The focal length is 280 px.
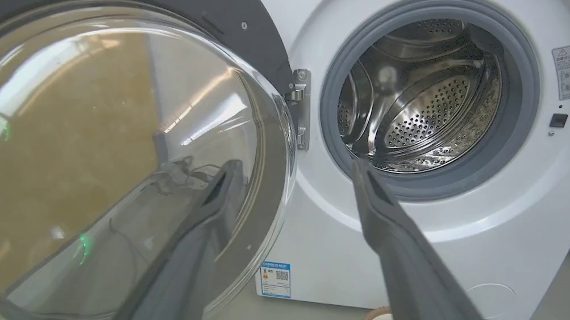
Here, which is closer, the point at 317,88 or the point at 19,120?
the point at 19,120

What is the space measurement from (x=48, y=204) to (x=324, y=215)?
1.362 feet

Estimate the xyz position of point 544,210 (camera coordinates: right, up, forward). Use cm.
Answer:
(44.0, -8.8, 43.5)

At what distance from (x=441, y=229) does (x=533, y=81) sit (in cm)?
28.8

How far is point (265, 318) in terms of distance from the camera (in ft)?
2.100

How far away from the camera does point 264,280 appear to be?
2.069 feet

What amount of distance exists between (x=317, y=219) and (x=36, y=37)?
46.0 cm

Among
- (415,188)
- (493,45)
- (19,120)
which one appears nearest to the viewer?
(19,120)

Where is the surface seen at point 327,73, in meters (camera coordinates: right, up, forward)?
(0.065, 0.137, 0.432)

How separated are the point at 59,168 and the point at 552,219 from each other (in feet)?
2.173

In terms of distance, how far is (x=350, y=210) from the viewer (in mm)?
527

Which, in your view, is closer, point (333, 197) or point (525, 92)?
point (525, 92)

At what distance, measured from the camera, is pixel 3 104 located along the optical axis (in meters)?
0.165

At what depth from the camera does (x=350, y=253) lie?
0.552 meters

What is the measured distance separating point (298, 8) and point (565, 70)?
1.305 ft

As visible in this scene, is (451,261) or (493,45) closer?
(493,45)

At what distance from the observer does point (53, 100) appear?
17.9 cm

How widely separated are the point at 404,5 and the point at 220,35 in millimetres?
266

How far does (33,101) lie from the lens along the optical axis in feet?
0.567

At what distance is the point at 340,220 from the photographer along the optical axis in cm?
52.3

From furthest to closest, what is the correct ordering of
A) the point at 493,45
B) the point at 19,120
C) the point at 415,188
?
1. the point at 415,188
2. the point at 493,45
3. the point at 19,120

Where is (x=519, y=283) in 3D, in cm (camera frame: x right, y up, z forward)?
(45.9, -24.6, 50.9)

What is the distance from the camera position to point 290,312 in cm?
64.6
